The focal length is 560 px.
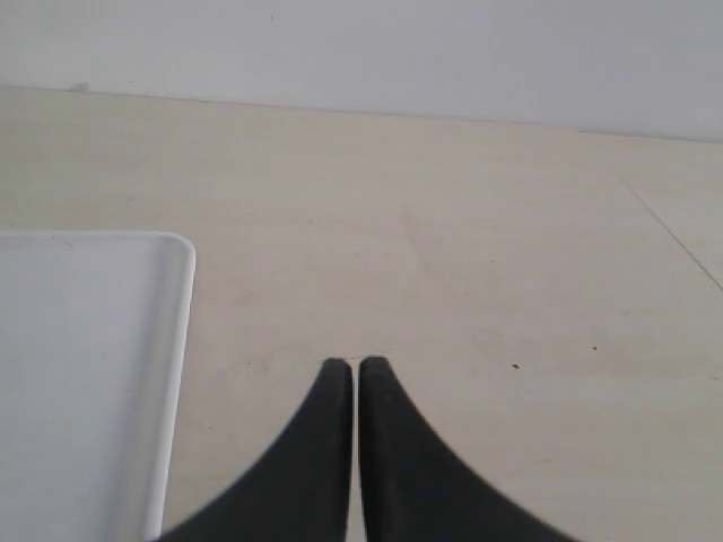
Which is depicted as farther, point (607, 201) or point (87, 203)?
point (607, 201)

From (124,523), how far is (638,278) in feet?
1.340

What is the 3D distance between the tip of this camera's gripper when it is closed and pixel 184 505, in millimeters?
189

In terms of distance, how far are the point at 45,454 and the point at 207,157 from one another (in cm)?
33.2

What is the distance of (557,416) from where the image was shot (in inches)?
13.18

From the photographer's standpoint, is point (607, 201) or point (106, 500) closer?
point (106, 500)

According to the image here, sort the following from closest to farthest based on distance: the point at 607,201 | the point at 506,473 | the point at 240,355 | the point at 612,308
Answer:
1. the point at 506,473
2. the point at 240,355
3. the point at 612,308
4. the point at 607,201

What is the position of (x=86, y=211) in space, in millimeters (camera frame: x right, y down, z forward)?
(-219, -31, 451)

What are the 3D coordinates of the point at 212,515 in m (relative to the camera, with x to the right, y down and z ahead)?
(-0.017, 0.030, 0.063)

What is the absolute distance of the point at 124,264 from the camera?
0.402 m

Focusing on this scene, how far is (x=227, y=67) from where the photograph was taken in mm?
640

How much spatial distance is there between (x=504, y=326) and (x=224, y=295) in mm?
198

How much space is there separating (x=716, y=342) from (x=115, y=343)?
412 millimetres

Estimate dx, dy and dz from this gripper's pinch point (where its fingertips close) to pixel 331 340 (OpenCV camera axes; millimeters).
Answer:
(-18, 27, 245)

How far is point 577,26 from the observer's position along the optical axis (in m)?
0.637

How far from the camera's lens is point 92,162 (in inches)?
20.30

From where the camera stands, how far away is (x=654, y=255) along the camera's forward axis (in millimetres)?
494

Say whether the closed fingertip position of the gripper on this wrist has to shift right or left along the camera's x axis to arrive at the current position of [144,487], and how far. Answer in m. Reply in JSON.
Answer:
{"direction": "left", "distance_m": 0.103}

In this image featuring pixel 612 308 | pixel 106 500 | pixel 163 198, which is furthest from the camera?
pixel 163 198

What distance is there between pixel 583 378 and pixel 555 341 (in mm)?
34

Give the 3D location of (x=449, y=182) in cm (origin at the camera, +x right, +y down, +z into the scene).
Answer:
(9.1, -6.9, 56.5)

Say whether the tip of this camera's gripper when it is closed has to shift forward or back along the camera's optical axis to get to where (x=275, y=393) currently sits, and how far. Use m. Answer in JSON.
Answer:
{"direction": "forward", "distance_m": 0.204}

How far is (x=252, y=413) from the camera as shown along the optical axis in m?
0.311

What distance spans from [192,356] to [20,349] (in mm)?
98

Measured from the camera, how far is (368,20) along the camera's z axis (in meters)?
0.618

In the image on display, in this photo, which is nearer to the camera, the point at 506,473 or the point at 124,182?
the point at 506,473

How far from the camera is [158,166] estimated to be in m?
0.524
